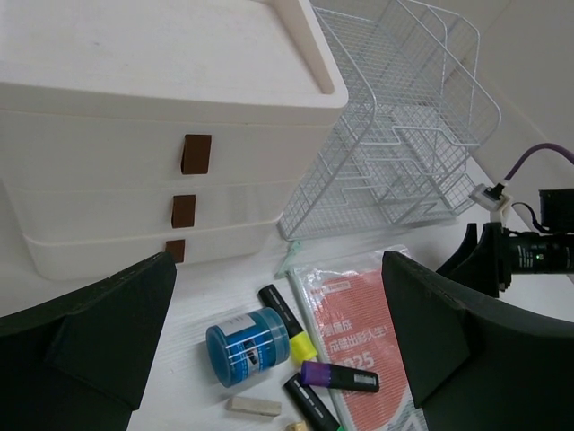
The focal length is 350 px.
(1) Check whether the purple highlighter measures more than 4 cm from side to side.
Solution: No
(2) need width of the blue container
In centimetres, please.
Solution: From the image, the width of the blue container is estimated at 6.1 cm.
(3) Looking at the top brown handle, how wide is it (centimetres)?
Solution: A grasp on the top brown handle requires a jaw opening of about 2.0 cm.
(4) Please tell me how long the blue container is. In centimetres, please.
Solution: Physically, the blue container is about 8.5 cm in length.
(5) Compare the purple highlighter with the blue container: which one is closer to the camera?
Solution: Looking at the purple highlighter and the blue container, the camera sits closer to the blue container.
